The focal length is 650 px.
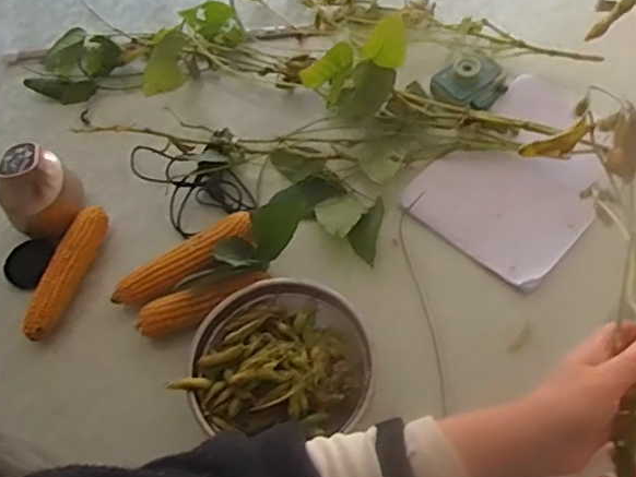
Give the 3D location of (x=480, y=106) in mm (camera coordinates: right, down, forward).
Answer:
(225, -184, 905)

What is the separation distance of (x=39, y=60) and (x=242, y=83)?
0.309 m

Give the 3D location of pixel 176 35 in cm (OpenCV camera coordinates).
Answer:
(-18.9, -27.1, 87.0)

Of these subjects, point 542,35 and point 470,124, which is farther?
point 542,35

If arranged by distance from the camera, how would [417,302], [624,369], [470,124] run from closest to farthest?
[624,369] → [417,302] → [470,124]

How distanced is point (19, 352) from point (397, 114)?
22.57 inches

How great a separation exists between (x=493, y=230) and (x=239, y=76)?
438 mm

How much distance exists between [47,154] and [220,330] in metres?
0.310

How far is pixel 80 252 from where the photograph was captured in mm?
791

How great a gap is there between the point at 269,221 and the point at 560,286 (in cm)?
34.8

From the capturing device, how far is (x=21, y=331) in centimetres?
76.1

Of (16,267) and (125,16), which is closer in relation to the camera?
(16,267)

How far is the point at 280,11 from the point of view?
1.065 metres

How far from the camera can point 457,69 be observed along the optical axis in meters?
0.896

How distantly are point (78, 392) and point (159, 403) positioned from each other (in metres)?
0.092

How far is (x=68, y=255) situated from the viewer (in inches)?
30.81

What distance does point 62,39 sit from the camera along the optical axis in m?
0.964

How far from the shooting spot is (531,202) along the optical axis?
826mm

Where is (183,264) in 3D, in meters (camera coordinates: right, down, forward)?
(-0.162, 0.031, 0.781)

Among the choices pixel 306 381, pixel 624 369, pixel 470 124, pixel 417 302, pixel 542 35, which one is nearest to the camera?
pixel 624 369

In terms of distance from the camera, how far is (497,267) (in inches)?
31.22

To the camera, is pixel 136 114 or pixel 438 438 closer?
pixel 438 438

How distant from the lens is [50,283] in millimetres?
765
